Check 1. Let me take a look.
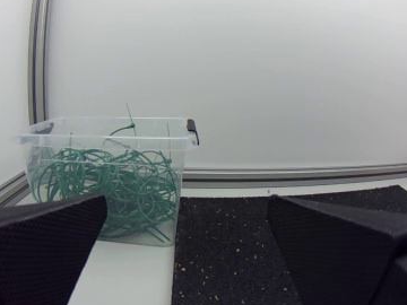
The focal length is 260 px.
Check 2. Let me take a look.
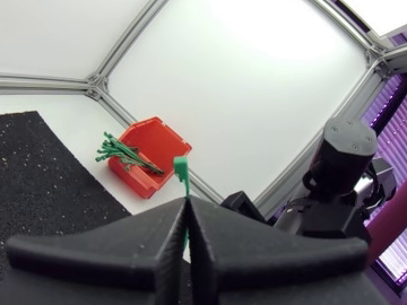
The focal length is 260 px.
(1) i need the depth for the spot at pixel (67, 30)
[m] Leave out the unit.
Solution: 0.557
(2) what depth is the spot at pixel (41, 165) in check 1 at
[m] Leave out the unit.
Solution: 0.325
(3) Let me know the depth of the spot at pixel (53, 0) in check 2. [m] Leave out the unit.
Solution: 0.439
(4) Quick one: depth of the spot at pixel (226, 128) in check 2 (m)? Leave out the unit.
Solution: 0.834
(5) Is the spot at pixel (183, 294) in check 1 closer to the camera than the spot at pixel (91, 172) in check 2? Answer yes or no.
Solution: Yes
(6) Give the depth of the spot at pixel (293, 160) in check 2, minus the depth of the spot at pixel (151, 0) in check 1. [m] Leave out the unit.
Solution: 0.286
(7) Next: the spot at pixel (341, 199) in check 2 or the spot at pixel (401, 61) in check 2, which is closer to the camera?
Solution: spot at pixel (341, 199) in check 2
